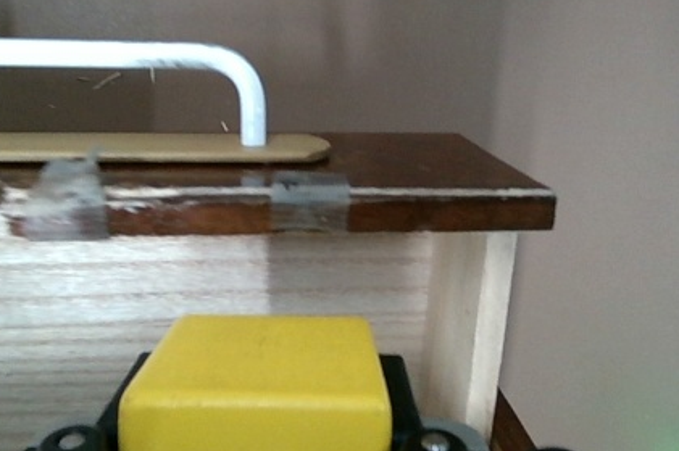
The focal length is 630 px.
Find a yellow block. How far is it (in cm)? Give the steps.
Pixel: (255, 417)
Endpoints: (120, 430), (389, 430)
Size in pixels = 389 - 120 = 269 px
True size ~ 5.1 cm
Depth = focal length * true size / size in pixels = 630 * 5.1 / 269 = 11.9 cm
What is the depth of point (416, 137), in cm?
22.0
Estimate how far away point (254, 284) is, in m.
0.238
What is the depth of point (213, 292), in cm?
23.7
